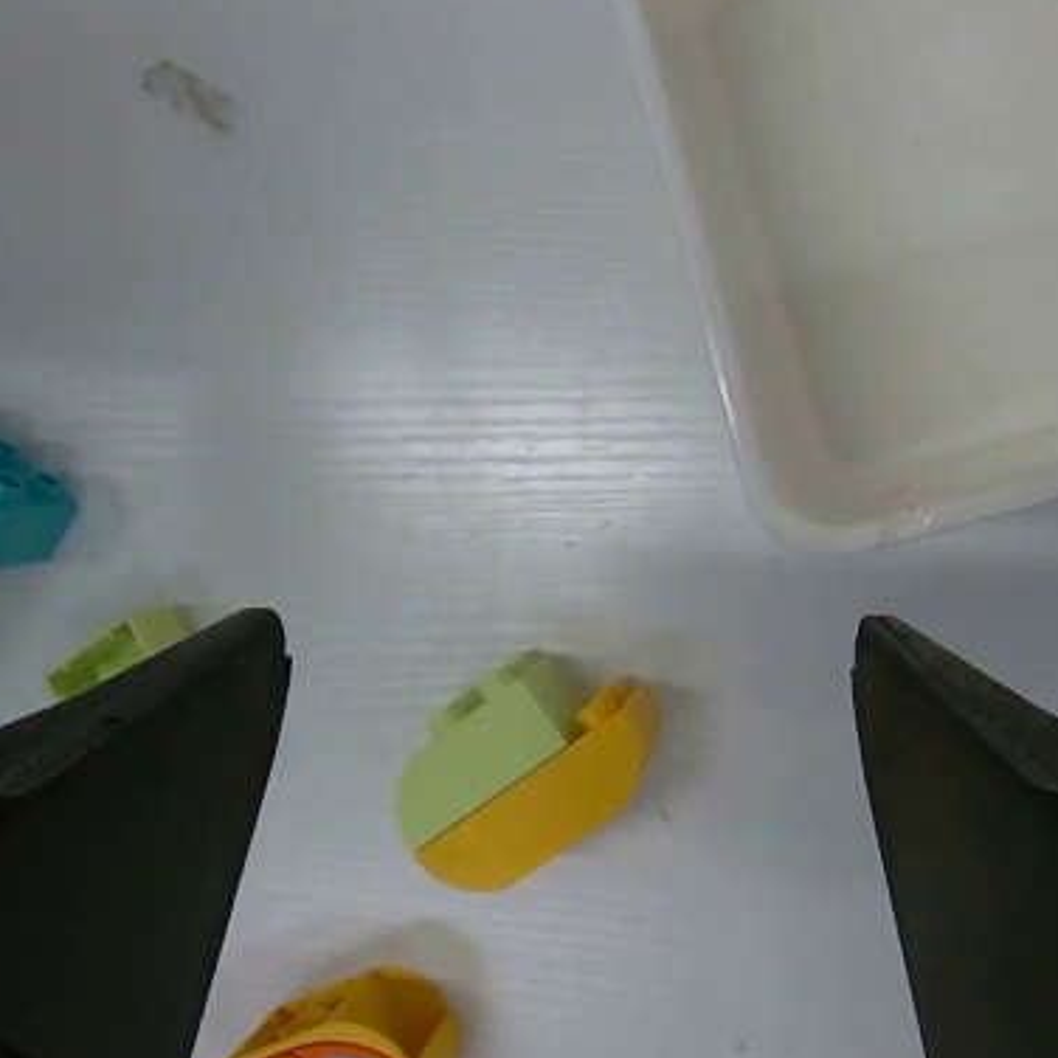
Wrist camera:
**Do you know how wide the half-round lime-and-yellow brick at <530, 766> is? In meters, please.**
0.044 metres.

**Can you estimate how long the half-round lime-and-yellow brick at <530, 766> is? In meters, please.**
0.067 metres.

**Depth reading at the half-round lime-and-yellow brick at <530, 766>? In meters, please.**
0.255 metres.

